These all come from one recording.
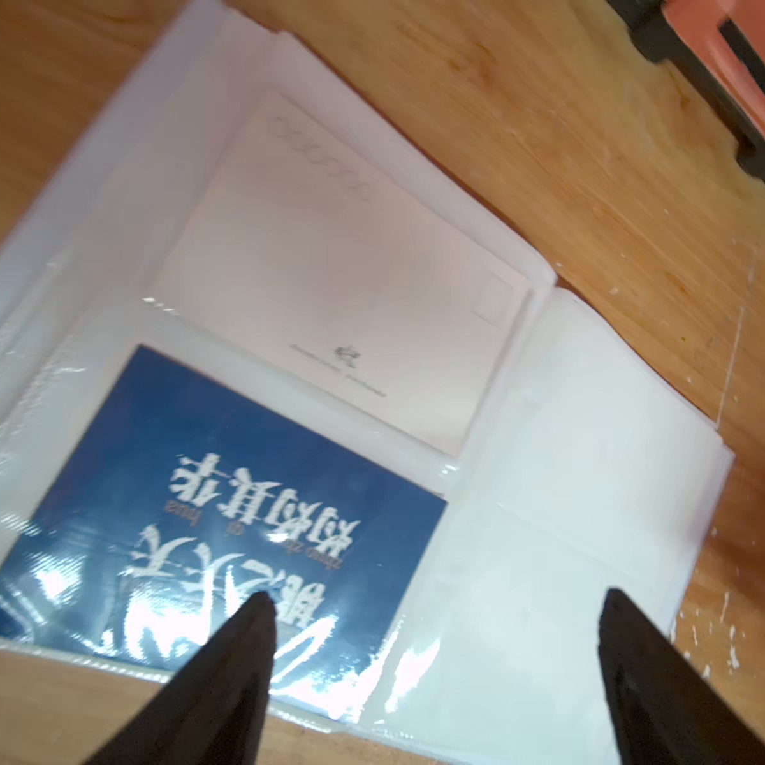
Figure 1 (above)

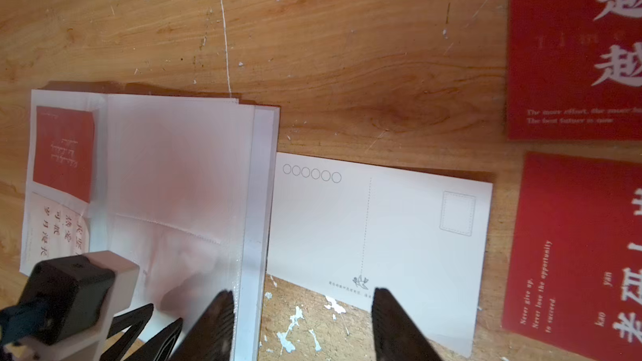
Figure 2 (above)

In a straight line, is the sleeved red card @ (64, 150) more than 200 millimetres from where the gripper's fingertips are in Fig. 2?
Yes.
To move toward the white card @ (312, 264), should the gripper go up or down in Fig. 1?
up
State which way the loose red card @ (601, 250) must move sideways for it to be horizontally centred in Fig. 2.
left
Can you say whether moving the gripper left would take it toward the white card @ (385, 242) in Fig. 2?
No.
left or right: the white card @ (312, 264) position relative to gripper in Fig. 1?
left
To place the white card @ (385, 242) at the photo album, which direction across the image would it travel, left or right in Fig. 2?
left
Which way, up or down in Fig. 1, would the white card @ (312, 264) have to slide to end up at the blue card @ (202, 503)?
down
